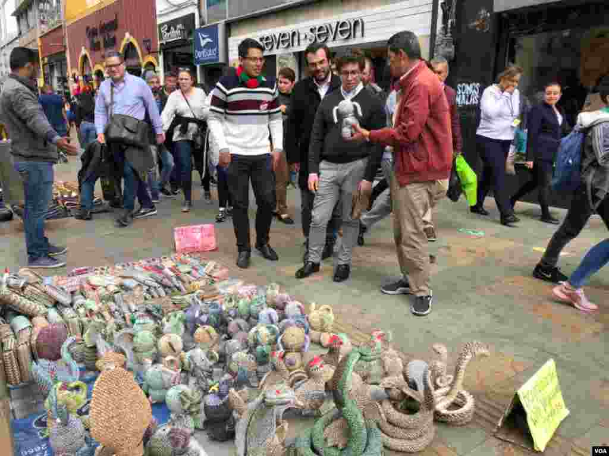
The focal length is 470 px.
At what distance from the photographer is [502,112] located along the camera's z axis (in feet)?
19.2

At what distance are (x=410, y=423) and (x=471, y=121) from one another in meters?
6.56

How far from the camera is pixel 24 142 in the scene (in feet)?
13.4

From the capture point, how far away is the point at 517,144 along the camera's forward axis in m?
6.74

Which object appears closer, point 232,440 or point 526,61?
point 232,440

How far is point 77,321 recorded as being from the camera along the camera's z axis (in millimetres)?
2846

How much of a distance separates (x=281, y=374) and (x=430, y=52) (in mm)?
7201

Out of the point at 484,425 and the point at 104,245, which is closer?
the point at 484,425

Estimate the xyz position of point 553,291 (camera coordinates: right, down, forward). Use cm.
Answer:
(196, 50, 367)

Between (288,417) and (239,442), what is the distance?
457 millimetres

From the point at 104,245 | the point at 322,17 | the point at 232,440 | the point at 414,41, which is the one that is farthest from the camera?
the point at 322,17

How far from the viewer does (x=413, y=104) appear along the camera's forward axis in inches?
119

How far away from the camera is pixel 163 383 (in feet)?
7.53

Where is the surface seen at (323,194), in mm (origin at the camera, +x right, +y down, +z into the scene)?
(163, -281, 3936)

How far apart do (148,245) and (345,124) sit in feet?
8.85

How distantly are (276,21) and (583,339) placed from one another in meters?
10.6

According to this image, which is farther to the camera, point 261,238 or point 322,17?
point 322,17

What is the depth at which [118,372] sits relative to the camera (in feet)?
5.61

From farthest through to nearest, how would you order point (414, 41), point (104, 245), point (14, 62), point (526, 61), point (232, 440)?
1. point (526, 61)
2. point (104, 245)
3. point (14, 62)
4. point (414, 41)
5. point (232, 440)

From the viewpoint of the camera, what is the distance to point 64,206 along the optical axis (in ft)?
21.2

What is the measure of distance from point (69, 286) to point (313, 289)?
186 centimetres

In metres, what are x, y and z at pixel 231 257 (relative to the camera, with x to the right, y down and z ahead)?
(-0.73, 0.30, 4.65)

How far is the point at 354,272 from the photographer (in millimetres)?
4305
